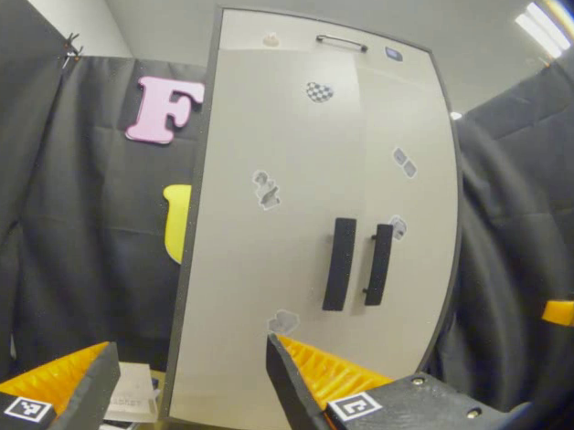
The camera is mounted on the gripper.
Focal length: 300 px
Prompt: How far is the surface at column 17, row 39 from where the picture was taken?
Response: That's 50.2 centimetres.

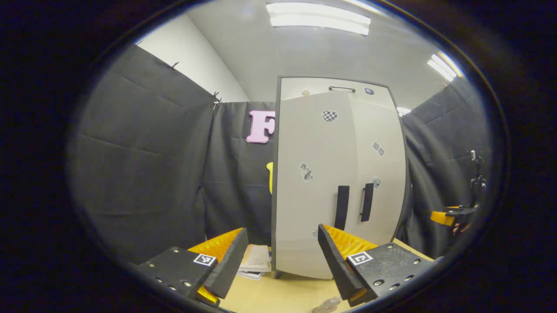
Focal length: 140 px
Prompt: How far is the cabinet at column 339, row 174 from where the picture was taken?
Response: That's 39.8 centimetres.

